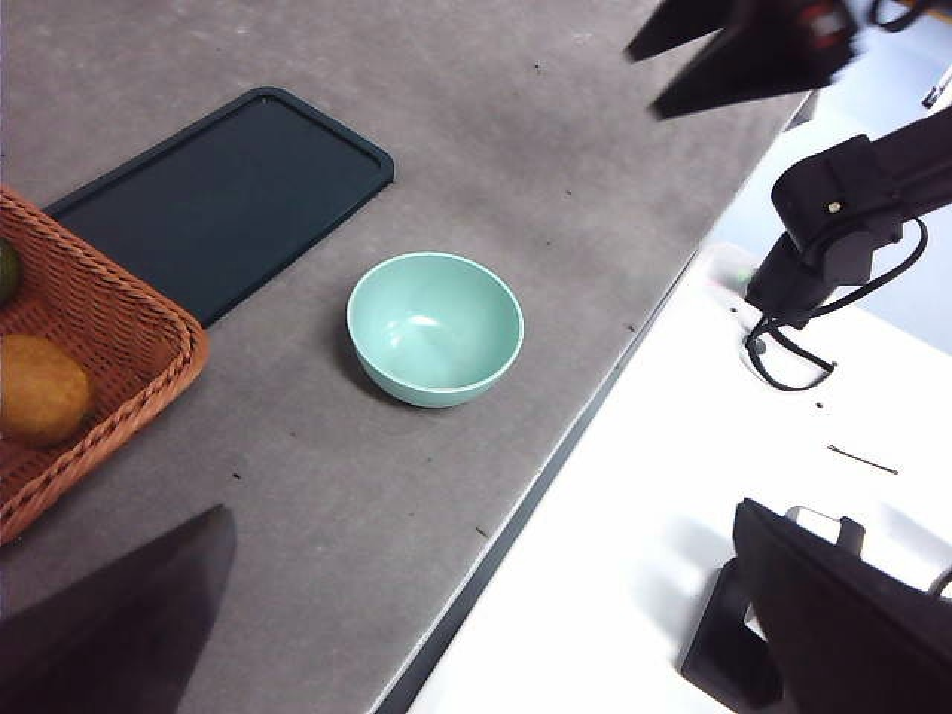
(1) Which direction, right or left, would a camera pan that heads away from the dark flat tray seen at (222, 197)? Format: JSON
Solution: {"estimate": "right"}
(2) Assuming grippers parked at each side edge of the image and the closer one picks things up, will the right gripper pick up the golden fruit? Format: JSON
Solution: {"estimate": "no"}
